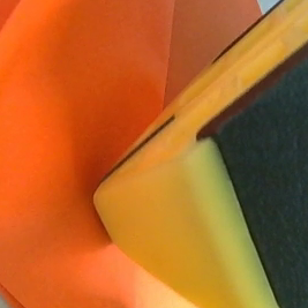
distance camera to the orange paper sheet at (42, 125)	83 mm
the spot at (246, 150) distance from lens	53 mm
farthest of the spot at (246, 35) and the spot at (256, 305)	the spot at (246, 35)
